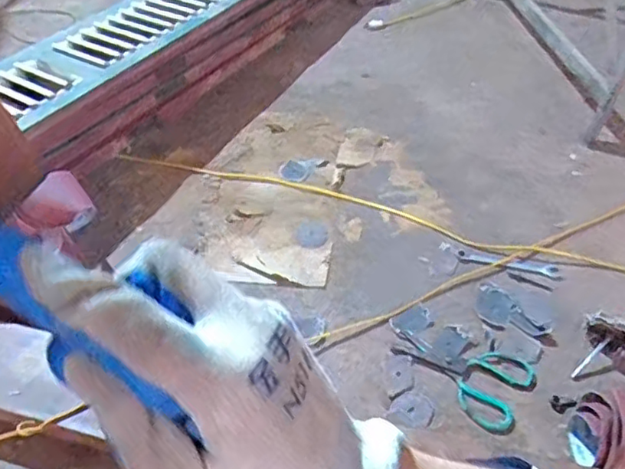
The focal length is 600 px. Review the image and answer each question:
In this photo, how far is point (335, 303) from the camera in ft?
3.729

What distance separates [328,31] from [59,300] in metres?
1.787

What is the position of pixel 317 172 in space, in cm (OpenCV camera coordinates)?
(1.1, -14.3, 138.8)

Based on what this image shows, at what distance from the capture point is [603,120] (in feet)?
4.589

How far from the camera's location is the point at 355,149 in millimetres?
1435

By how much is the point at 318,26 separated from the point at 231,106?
1.305 ft

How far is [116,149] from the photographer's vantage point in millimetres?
1417

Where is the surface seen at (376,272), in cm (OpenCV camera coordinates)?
(12.8, 7.6, 121.2)

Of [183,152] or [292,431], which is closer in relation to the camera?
[292,431]

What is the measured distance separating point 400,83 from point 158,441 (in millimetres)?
1581

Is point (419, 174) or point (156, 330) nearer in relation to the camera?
point (156, 330)

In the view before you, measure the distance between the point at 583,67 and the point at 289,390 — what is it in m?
1.511

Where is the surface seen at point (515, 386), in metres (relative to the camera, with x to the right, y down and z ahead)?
(0.324, 0.243, 0.965)

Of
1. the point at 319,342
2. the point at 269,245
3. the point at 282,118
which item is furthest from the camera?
the point at 282,118

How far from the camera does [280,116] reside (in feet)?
5.129

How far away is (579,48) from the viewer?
5.004 ft

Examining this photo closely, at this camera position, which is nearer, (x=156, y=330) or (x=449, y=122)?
(x=156, y=330)

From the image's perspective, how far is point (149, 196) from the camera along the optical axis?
56.68 inches

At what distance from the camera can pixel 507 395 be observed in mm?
955

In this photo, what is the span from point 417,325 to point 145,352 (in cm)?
91.8

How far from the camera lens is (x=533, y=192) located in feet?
4.248

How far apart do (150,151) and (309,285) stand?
599 mm

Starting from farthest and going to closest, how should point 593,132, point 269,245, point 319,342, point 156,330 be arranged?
1. point 593,132
2. point 269,245
3. point 319,342
4. point 156,330
